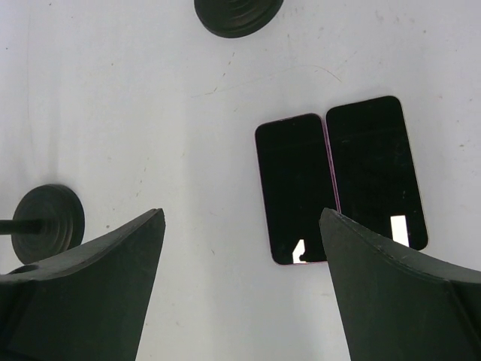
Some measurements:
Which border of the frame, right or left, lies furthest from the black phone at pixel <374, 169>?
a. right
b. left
b.
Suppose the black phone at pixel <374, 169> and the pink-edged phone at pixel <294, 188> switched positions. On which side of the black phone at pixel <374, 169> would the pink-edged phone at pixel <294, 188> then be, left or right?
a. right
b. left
a.
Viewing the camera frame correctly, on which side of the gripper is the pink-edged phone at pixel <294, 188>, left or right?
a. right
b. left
a.
